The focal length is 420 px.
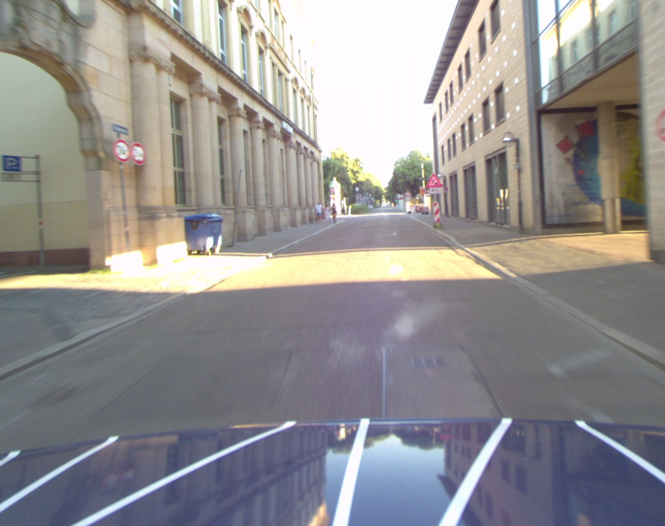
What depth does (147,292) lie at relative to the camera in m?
9.43

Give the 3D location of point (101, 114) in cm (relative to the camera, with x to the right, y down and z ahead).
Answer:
(-565, -370, 1045)

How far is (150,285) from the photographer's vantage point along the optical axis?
1010 cm

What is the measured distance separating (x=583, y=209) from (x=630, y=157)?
7.36 feet

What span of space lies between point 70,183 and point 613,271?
44.1 feet

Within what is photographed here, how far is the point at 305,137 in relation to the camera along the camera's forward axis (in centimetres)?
3258

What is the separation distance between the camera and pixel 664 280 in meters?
6.69

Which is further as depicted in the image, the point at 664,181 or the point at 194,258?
the point at 194,258

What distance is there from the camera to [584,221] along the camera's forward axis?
13217 mm

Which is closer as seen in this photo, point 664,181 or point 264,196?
point 664,181

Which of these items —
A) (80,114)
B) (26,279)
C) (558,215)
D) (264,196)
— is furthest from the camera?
(264,196)

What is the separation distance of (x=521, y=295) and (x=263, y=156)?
683 inches

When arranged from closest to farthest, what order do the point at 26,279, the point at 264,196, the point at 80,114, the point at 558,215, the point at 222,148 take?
the point at 80,114 → the point at 26,279 → the point at 558,215 → the point at 222,148 → the point at 264,196

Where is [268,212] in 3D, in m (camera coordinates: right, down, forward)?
(-3.26, -2.72, 22.29)

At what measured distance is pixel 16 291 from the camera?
9.74m

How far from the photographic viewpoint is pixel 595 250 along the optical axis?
10.3m

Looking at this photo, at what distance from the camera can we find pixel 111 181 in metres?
10.9

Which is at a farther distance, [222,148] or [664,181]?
[222,148]

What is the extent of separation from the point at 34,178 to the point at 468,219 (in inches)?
848

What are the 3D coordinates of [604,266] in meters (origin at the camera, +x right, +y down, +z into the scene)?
(5.55, 0.07, 8.18)

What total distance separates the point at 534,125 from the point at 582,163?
2.04 metres

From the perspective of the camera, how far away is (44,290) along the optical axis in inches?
382

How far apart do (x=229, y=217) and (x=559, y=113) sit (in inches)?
528
